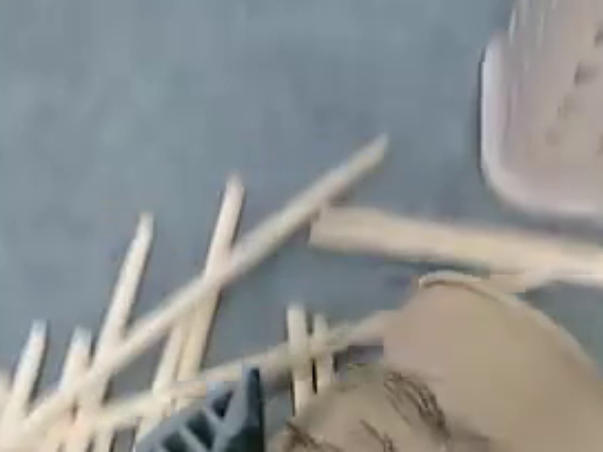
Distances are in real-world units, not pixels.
pixel (7, 3)–pixel (180, 364) distance ... 10.2 cm
range to pixel (103, 377) ... 23.4 cm
depth to pixel (180, 364) ... 23.8 cm
d(pixel (344, 293), pixel (63, 360)) ... 6.9 cm
pixel (43, 58) to pixel (103, 377) dist ... 8.2 cm
pixel (344, 293) camera depth ... 24.9 cm
camera-to-pixel (43, 58) distance ... 25.4 cm
pixel (309, 229) depth from viewpoint ... 25.3 cm
